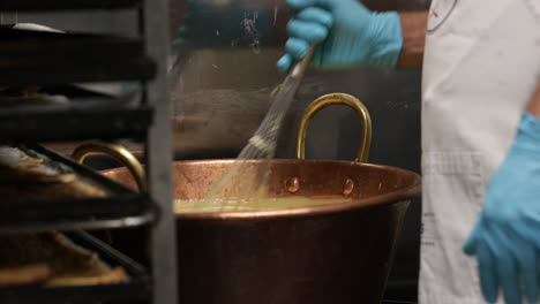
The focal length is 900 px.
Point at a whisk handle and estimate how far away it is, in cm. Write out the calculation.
Pixel: (302, 65)
Edges: (294, 77), (315, 45)
Apparent size = √((315 − 294)² + (77 − 45)²) = 38 px
Physical size ≈ 5.5 cm
Distance = focal length × physical size / apparent size = 900 × 5.5 / 38 = 130.3 cm
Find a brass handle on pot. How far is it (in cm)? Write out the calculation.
Pixel: (330, 103)
Edges: (300, 121), (370, 123)
Apparent size = √((370 − 300)² + (123 − 121)²) = 70 px
Physical size ≈ 10.8 cm
Distance = focal length × physical size / apparent size = 900 × 10.8 / 70 = 138.9 cm
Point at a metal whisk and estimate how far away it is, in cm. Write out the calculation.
Pixel: (259, 146)
Edges: (222, 210), (314, 45)
Apparent size = √((314 − 222)² + (210 − 45)²) = 189 px
Physical size ≈ 28.3 cm
Distance = focal length × physical size / apparent size = 900 × 28.3 / 189 = 134.8 cm
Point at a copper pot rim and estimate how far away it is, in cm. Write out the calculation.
Pixel: (304, 210)
Edges: (105, 173), (419, 191)
Apparent size = √((419 − 105)² + (191 − 173)²) = 315 px
Physical size ≈ 39.0 cm
Distance = focal length × physical size / apparent size = 900 × 39.0 / 315 = 111.4 cm
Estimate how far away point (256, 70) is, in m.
1.552
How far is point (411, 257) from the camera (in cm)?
158.3
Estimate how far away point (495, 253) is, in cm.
105.1
